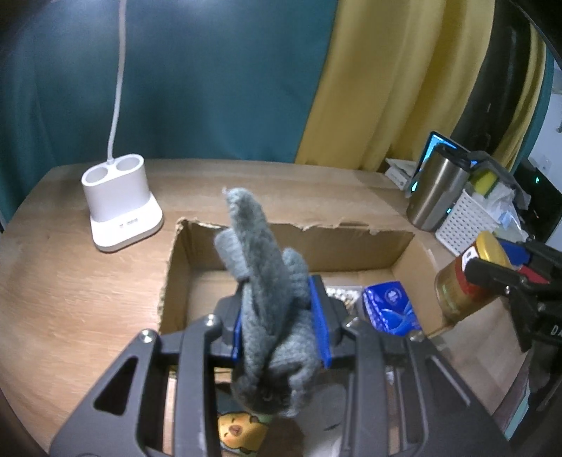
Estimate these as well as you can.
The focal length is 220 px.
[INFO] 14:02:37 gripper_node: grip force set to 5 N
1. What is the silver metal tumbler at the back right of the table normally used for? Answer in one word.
Drinking
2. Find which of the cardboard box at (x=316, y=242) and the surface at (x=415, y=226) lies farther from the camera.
the surface at (x=415, y=226)
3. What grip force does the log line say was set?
The log line says the grip force was set to 5 N.
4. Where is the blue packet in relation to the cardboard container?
The blue packet is inside the cardboard box.
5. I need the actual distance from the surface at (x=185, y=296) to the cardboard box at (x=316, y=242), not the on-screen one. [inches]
about 5.3in
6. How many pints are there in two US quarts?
There are four US pints in two US quarts.
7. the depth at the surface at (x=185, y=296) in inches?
about 7.0in
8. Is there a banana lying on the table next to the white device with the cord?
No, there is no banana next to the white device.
